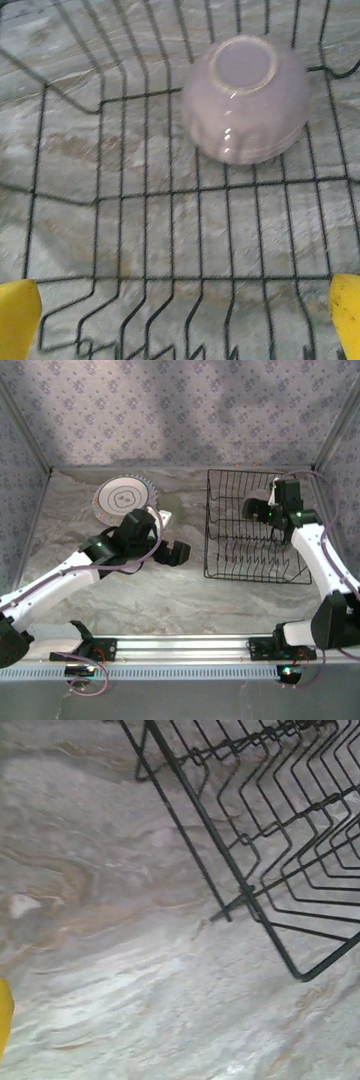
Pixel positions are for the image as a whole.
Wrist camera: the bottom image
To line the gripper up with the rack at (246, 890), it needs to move 3.0 cm right.
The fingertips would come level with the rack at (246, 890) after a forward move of 13.4 cm.
